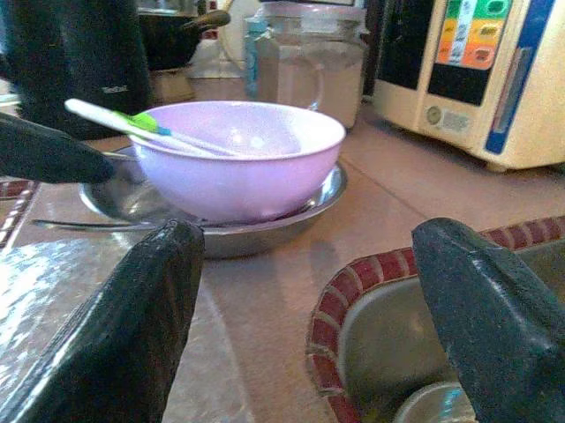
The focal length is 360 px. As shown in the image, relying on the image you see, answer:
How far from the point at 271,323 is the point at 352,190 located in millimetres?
165

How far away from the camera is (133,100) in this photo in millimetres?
415

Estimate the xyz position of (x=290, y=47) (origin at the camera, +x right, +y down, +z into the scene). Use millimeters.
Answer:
(9, -174, 382)

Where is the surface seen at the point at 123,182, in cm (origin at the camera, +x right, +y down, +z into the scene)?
(-11.3, -1.8, 25.3)

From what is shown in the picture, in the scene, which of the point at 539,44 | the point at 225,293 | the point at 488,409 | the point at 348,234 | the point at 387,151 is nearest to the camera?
the point at 488,409

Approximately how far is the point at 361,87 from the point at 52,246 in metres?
0.35

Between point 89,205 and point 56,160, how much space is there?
32mm

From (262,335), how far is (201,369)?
0.03 m

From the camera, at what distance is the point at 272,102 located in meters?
0.42

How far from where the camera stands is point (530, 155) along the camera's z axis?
307 mm

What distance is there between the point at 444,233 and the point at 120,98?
0.41 m

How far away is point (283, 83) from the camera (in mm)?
398

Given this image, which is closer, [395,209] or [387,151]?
[395,209]

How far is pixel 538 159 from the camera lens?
0.31 metres

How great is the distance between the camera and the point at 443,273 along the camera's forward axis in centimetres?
8.3

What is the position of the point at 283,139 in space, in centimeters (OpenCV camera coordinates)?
(0.2, -5.5, 28.5)

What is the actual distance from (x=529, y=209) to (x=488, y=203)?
3.1 centimetres

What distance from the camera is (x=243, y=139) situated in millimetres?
289

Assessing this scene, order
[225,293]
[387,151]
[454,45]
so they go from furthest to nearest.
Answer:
[387,151] > [454,45] > [225,293]

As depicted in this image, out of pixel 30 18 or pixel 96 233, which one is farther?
pixel 30 18

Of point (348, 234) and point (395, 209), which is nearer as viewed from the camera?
point (348, 234)

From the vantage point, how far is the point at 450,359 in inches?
3.19

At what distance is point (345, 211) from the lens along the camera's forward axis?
0.27 m
